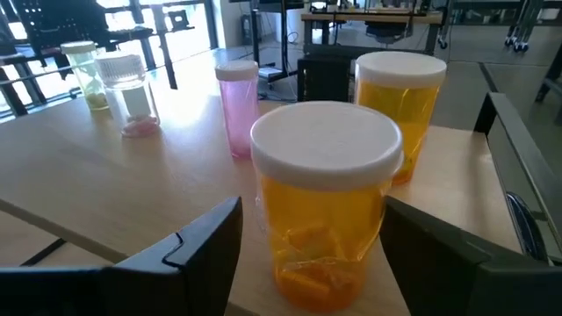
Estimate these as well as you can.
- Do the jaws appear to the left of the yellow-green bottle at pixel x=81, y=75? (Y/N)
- N
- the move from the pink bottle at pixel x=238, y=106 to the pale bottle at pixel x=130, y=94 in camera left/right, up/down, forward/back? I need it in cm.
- left: 9.1 cm, up: 1.7 cm and forward: 4.0 cm
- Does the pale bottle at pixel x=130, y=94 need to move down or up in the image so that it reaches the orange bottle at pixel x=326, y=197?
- down
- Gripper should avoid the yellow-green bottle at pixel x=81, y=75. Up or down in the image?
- down
